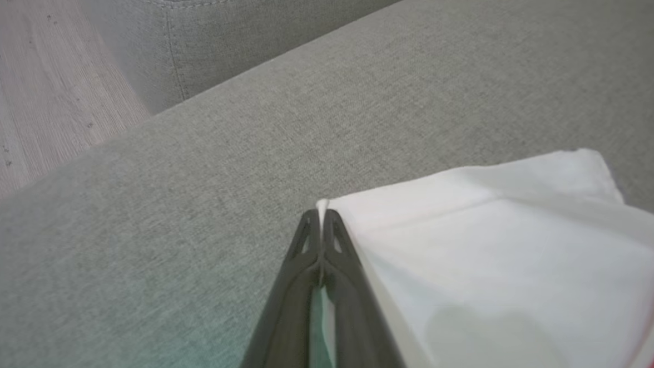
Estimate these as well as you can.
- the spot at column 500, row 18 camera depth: 16.0 centimeters.
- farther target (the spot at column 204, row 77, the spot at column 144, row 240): The spot at column 204, row 77.
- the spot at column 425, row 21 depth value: 15.8 centimeters.
